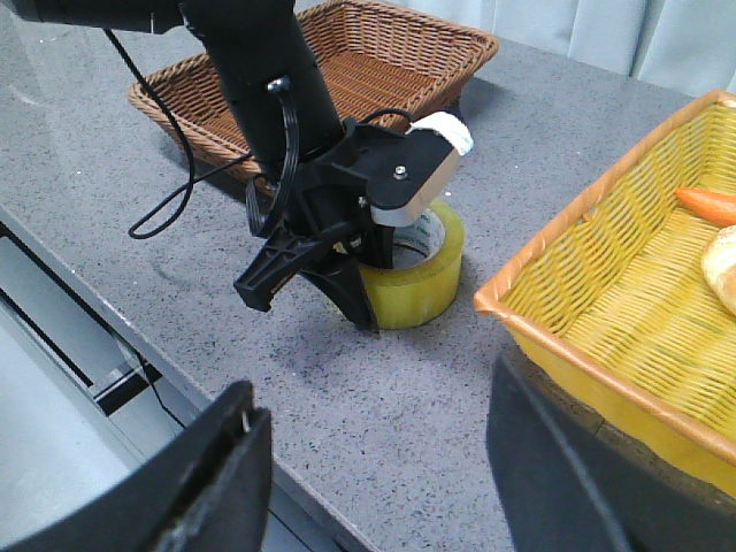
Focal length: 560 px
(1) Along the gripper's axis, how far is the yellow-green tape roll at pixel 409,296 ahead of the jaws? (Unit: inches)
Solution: ~10.2 inches
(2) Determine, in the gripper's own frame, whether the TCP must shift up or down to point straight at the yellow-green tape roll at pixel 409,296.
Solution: Down
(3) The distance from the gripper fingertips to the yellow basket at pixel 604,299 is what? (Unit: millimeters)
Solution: ~354 millimeters
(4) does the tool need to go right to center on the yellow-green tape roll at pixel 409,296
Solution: Yep
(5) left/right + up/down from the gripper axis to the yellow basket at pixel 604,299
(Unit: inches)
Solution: 6.8 inches right, 4.1 inches down
